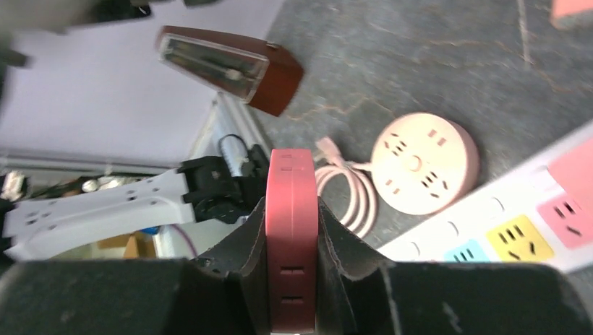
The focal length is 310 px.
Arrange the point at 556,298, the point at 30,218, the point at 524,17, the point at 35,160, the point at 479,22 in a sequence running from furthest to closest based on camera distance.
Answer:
1. the point at 35,160
2. the point at 30,218
3. the point at 479,22
4. the point at 524,17
5. the point at 556,298

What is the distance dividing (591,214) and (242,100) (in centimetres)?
42.6

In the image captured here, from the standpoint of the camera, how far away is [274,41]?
55.6 cm

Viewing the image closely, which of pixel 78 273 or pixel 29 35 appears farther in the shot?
pixel 29 35

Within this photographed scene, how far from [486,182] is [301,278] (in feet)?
0.825

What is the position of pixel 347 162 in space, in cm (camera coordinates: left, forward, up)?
(-6.4, 39.2, 0.6)

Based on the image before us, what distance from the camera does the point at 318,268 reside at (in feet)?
0.348

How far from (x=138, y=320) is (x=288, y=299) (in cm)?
8.0

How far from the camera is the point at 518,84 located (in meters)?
0.270

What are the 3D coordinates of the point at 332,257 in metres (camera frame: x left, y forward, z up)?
(-0.009, 0.080, -0.023)

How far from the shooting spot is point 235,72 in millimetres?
454

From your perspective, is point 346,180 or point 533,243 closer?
point 533,243

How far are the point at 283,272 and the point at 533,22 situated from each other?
12.13 inches

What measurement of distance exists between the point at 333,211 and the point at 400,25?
9.59 inches

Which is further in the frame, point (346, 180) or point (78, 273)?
point (346, 180)

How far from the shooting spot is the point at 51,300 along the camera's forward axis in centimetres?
3.2

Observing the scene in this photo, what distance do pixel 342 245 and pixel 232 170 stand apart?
21.33 inches

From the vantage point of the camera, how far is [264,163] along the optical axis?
21.12 inches

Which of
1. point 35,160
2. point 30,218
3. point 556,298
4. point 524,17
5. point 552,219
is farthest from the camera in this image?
point 35,160

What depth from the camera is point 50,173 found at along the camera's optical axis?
62.9cm

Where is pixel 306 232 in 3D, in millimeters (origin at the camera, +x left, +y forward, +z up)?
(-3, 97, -20)

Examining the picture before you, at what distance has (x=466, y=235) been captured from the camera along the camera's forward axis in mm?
265

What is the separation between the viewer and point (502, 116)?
277 millimetres
